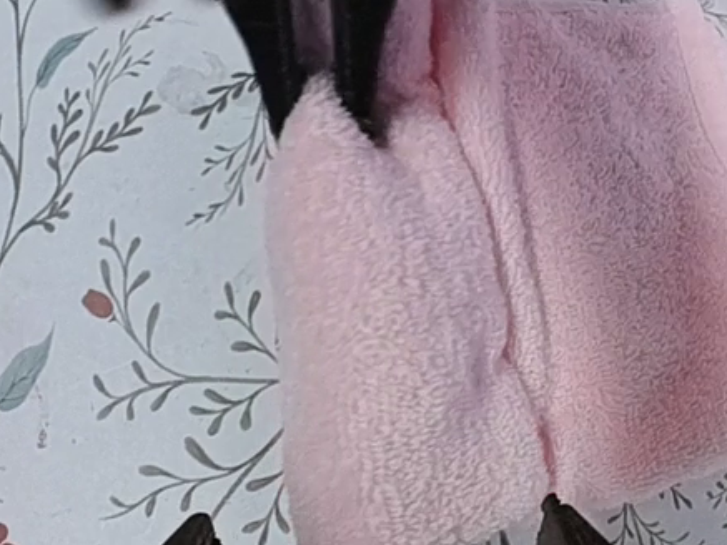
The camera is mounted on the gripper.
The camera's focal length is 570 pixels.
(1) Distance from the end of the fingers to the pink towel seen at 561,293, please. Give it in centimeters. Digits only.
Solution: 8.3
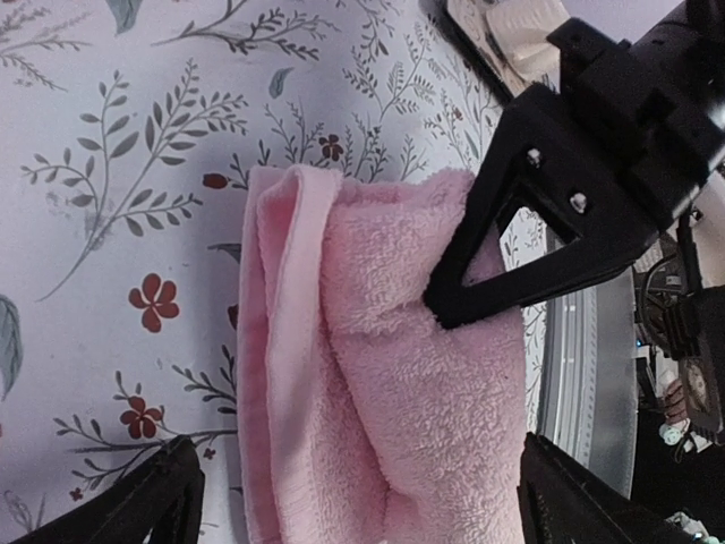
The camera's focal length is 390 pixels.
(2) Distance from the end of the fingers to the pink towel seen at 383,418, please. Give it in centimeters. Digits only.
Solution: 2.1
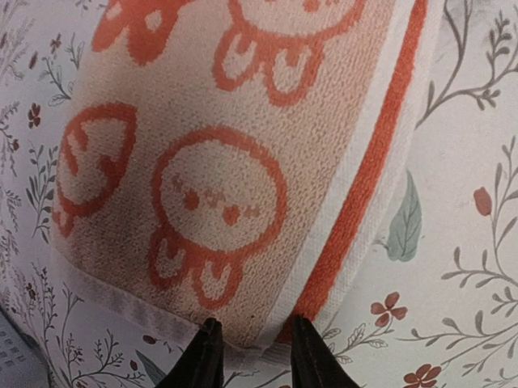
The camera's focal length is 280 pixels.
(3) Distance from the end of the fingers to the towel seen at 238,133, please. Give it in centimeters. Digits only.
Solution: 7.1
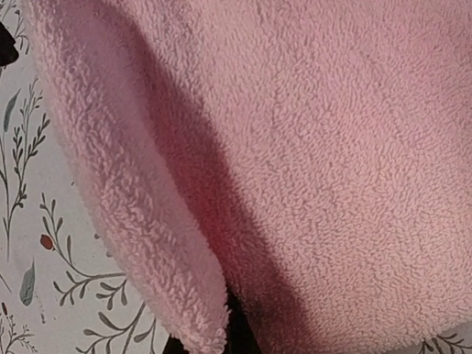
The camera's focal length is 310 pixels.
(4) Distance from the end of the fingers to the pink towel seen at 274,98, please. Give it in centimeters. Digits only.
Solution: 6.9
